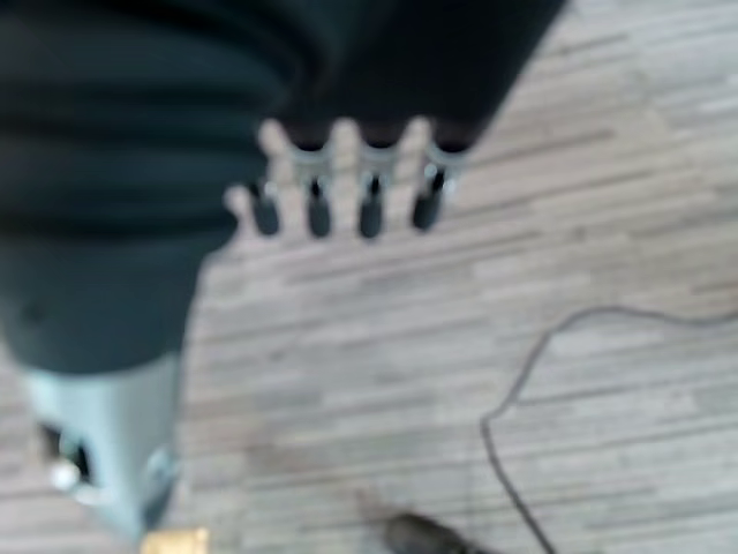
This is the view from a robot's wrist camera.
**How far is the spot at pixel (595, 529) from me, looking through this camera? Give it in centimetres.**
48.8 centimetres

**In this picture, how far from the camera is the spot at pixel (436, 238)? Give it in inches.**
27.1 inches

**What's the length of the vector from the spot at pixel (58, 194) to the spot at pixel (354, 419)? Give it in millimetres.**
584 millimetres

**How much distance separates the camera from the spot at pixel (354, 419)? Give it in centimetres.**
61.1 centimetres

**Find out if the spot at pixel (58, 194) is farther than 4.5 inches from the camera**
no

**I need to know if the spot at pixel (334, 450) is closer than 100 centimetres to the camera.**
yes

